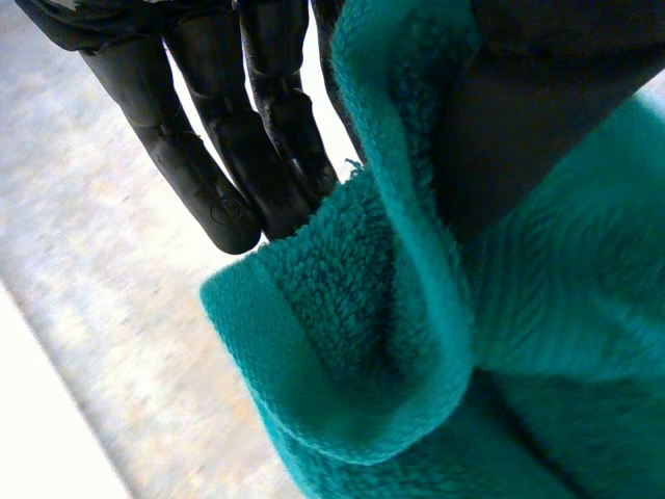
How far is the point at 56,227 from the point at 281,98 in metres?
0.788

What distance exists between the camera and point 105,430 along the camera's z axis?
70.5cm

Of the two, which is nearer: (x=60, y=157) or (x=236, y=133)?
(x=236, y=133)

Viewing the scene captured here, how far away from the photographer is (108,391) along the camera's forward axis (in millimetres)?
713

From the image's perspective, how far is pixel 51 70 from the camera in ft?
2.547

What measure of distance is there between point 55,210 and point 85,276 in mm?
138

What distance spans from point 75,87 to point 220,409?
26.02 inches

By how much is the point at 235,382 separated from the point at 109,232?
1.175 feet

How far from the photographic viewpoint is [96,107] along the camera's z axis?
0.767m

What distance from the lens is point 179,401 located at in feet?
2.314

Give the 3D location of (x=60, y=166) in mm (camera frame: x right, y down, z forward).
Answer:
(-512, -162, 759)

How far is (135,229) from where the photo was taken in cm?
74.3

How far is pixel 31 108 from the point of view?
2.528ft

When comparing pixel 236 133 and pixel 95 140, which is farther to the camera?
pixel 95 140

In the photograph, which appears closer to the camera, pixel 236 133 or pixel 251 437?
pixel 236 133

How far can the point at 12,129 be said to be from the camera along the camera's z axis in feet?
2.518

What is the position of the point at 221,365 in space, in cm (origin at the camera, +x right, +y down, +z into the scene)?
(-19.5, 19.6, 70.9)

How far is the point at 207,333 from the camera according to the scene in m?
0.717

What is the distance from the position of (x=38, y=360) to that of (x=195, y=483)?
35.6 cm

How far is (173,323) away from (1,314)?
12.20 inches

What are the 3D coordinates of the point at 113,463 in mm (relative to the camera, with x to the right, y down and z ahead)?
(-379, 363, 697)
